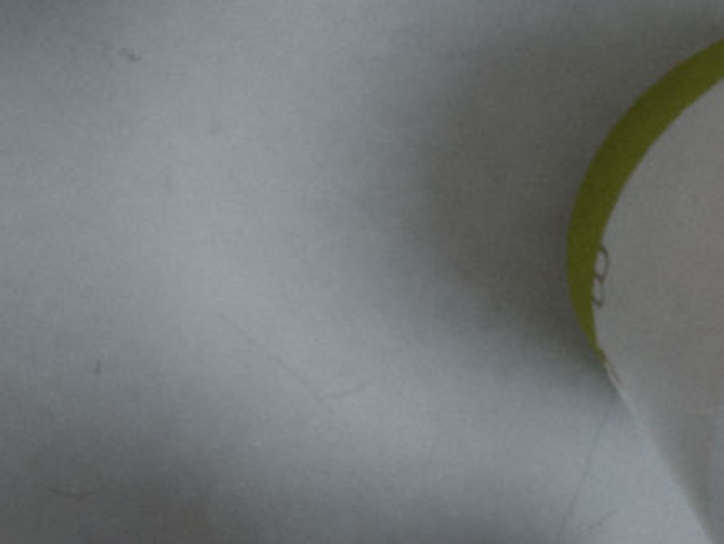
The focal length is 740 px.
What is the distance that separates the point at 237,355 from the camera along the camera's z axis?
0.119 meters

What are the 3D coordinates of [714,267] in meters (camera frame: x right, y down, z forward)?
(0.032, 0.000, 0.068)

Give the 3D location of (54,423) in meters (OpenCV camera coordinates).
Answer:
(-0.052, 0.026, 0.124)

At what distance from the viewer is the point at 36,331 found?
0.118m

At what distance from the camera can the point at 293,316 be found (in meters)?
0.116

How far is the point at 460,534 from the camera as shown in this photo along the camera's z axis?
0.431 feet

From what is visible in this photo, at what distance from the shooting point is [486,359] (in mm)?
119

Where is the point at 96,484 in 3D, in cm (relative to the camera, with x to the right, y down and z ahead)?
(-4.7, 3.7, 12.9)

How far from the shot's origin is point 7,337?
11.8 centimetres

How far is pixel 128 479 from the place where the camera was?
5.04 inches

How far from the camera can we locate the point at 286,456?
4.96 inches

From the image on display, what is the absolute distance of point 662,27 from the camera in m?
0.100
